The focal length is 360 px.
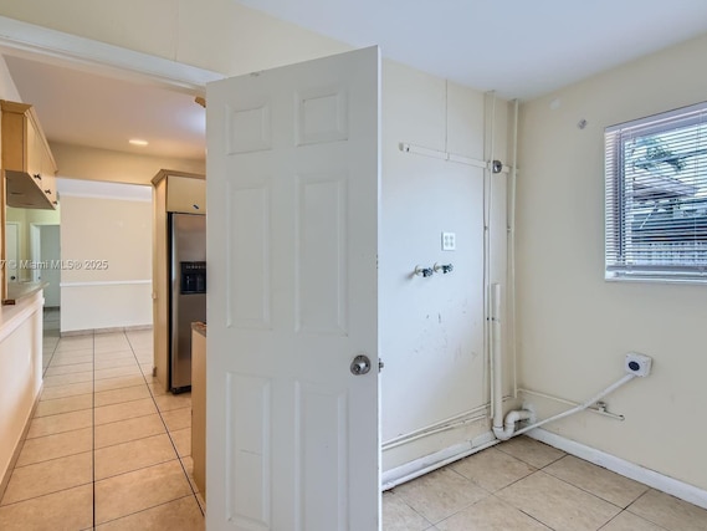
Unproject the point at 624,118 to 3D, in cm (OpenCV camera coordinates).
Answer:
(163, -89, 222)

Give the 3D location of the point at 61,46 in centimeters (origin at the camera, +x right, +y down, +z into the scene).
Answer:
(-107, -80, 132)

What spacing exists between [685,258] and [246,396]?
2.40 m

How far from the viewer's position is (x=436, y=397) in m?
2.39

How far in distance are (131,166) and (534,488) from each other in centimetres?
474

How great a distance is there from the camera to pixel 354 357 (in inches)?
53.2

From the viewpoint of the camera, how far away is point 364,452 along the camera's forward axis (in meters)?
1.36

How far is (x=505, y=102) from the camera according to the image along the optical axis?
270 centimetres

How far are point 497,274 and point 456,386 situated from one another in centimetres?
86

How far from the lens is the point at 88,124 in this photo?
3.22 metres

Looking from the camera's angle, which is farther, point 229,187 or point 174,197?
point 174,197

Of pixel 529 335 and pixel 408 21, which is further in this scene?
pixel 529 335

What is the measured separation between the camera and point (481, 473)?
2.27 meters

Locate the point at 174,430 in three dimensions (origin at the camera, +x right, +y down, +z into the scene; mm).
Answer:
(-1366, 1260, 2752)

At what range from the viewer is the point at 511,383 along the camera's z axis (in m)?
2.77

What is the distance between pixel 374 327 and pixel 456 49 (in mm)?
1665

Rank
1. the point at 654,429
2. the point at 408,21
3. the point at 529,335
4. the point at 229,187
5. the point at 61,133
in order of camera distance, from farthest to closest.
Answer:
the point at 61,133
the point at 529,335
the point at 654,429
the point at 408,21
the point at 229,187

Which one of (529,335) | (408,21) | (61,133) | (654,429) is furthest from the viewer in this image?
(61,133)

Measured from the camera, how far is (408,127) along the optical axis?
2.24 meters

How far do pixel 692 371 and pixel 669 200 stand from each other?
37.2 inches

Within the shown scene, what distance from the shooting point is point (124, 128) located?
131 inches

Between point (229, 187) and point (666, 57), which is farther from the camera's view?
point (666, 57)

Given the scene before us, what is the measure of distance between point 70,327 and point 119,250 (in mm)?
1454
